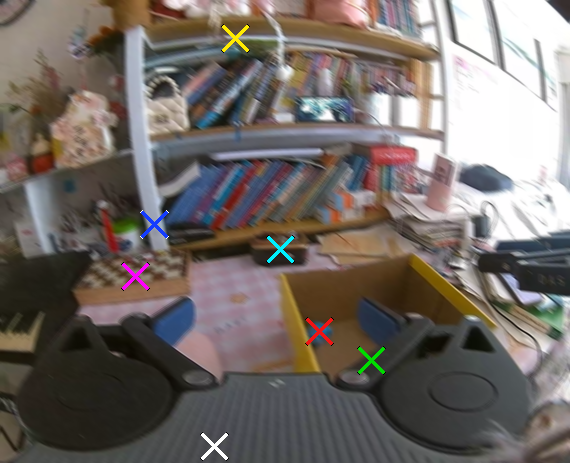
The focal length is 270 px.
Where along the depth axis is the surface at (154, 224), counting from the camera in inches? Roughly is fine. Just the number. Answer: 24
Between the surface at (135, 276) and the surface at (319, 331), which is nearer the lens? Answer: surface at (319, 331)
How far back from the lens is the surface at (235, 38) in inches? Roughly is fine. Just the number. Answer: 18
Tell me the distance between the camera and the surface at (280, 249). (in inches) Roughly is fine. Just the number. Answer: 25
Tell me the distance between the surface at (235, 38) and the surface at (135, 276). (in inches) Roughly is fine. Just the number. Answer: 23
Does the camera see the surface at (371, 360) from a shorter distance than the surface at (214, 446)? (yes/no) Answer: No.
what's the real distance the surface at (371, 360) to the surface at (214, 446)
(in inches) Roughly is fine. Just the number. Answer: 2
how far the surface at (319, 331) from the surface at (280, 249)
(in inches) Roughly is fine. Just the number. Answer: 10
